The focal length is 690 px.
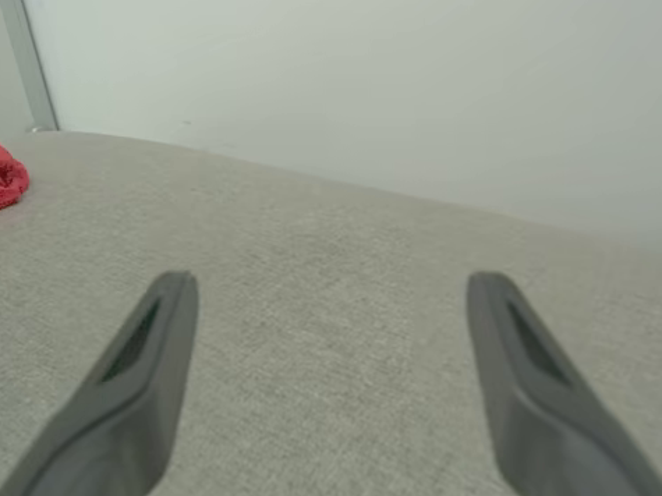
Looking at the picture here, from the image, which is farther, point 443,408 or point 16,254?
point 16,254

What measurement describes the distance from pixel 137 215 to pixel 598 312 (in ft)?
0.832

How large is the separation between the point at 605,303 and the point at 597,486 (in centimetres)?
24.1

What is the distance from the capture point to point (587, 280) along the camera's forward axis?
31.3cm

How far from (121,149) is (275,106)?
0.695 ft

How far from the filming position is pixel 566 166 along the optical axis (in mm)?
544

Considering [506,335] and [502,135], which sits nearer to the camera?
[506,335]

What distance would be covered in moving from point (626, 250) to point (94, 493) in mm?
324

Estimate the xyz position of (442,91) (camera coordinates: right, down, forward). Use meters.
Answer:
(0.095, -0.134, 0.582)

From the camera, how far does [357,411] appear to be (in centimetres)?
23.4

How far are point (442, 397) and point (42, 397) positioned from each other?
5.79 inches

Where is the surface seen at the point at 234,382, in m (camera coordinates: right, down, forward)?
(-0.035, 0.050, 0.251)

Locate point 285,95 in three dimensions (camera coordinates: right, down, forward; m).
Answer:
(-0.046, -0.155, 0.688)

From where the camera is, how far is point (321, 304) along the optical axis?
0.295 metres

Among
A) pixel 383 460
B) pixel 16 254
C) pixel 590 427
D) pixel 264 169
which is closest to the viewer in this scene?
pixel 590 427

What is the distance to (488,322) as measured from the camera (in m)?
0.093

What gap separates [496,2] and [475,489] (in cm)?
42.2

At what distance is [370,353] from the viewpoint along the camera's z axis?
0.264 m

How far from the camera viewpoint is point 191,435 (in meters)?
0.229

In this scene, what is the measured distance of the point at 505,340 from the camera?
0.290ft

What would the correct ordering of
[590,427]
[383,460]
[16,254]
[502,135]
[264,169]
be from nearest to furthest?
[590,427], [383,460], [16,254], [264,169], [502,135]

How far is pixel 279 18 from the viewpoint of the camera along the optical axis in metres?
0.652

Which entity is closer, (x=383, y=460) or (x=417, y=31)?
(x=383, y=460)
